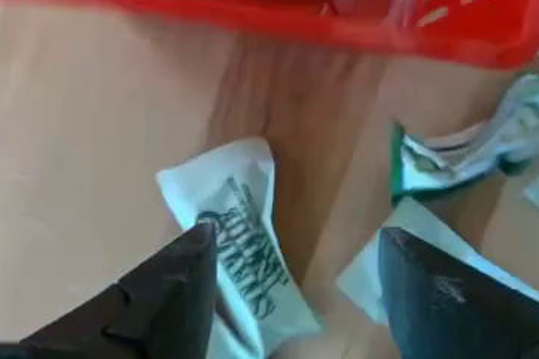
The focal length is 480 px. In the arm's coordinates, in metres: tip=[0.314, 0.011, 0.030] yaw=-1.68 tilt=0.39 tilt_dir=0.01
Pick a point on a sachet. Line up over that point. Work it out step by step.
Sachet: pixel (246, 253)
Spot straight below the gripper: (301, 237)
Offset right in the image ≈ -0.016 m
Offset up in the image ≈ -0.004 m
Image right, in the arm's axes = (cos(yaw), sin(yaw)) = (cos(-1.68), sin(-1.68)) = (-0.109, -0.994)
Image up, in the arm's axes = (-sin(yaw), cos(yaw)) = (0.994, -0.109)
Move = offset right × image right + offset up × image up = -0.016 × (-0.109, -0.994) + (-0.004) × (0.994, -0.109) = (-0.002, 0.016) m
Goal = tip + move = (0.314, 0.011) + (-0.002, 0.016) = (0.312, 0.027) m
Length of the move = √((-0.002)² + 0.016²) = 0.016 m
Lined up before moving (within 0.02 m)? 0.016 < 0.02, so yes
